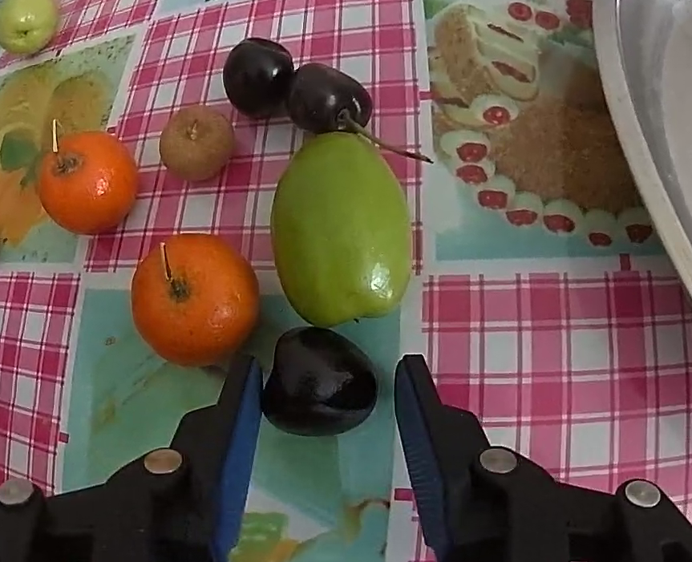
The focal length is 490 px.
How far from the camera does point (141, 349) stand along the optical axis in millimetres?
153

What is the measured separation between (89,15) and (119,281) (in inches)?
6.47

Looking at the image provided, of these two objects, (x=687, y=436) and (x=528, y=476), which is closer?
(x=528, y=476)

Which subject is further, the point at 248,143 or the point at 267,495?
the point at 248,143

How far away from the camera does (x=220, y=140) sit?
150mm

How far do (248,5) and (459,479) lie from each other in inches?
7.70

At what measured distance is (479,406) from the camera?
5.04 inches

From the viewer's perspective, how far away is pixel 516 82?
5.95 inches

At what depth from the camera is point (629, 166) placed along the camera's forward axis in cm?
10.3

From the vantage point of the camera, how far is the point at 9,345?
0.546 ft

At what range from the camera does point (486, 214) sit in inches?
5.59

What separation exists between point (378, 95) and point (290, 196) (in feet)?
0.20

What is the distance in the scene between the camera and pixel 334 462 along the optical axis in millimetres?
131

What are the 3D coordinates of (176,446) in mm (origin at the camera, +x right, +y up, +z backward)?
(-31, -32, -86)

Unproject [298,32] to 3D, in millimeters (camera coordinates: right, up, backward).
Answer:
(-18, 97, -175)

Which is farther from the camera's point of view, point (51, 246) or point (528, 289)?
point (51, 246)

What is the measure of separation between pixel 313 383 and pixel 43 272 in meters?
0.13

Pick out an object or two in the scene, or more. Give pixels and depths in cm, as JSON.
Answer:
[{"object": "green mango", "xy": [340, 232], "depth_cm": 11.7}, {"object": "dark plum", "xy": [318, 379], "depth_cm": 11.9}, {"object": "green apple", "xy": [26, 16], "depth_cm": 18.7}]
